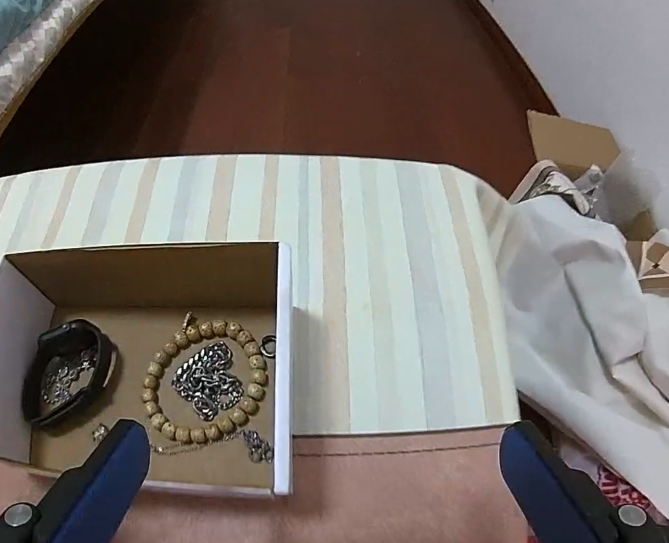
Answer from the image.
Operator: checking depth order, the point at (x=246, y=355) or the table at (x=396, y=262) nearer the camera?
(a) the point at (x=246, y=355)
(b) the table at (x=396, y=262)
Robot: a
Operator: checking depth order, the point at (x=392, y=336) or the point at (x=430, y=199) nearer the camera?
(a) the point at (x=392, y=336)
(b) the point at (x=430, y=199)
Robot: a
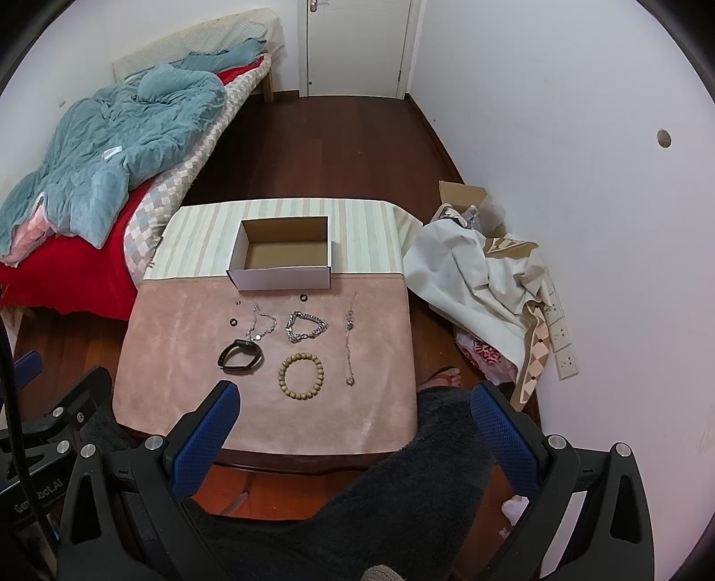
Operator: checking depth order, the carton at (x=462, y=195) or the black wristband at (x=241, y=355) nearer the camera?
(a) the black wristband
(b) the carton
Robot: a
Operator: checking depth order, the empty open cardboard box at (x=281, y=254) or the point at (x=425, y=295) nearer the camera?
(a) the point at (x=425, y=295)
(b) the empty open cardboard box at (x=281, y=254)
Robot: b
